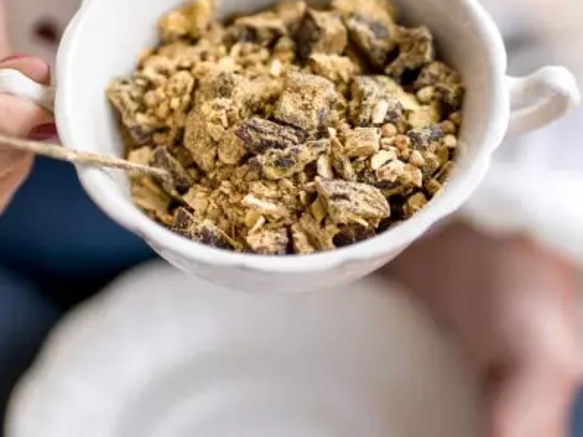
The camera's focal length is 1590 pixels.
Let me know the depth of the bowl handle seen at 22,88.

Estimated at 39.8 cm.

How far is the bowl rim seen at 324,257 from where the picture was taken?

Roughly 36.9 cm.

